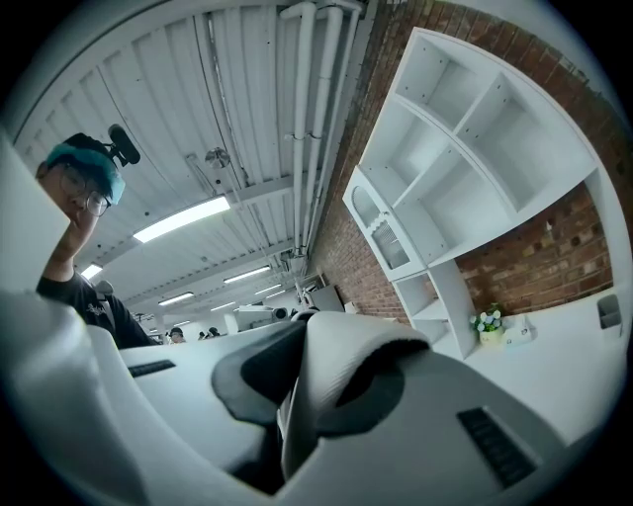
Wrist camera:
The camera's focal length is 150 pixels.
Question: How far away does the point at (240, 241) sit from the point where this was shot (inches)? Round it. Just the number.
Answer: 113

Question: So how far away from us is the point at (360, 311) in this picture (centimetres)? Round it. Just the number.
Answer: 218

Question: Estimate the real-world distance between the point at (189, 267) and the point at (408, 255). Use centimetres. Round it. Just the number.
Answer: 397

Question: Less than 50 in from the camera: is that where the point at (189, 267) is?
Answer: No

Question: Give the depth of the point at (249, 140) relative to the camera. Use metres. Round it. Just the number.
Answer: 1.26

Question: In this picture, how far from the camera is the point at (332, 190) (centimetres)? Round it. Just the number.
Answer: 179

